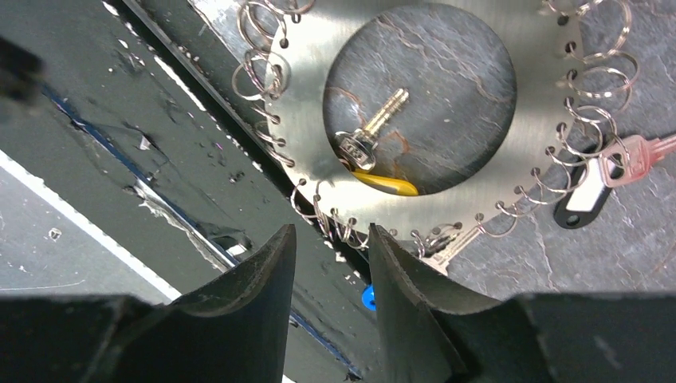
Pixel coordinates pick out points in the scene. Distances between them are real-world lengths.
| Euclidean the spot at (161, 17)–the spot at (239, 344) | 6 inches |
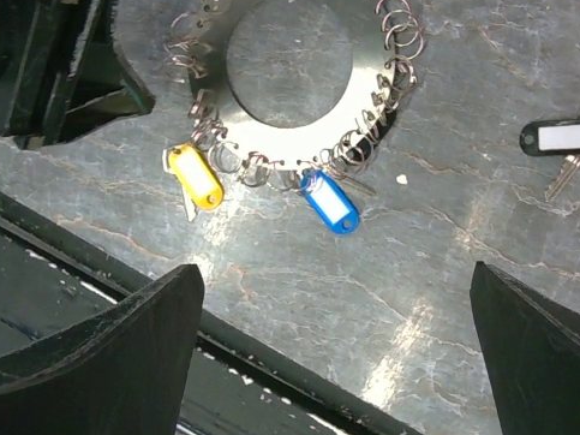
| Euclidean the spot at (425, 115)–the spot at (41, 249) | 12 inches |
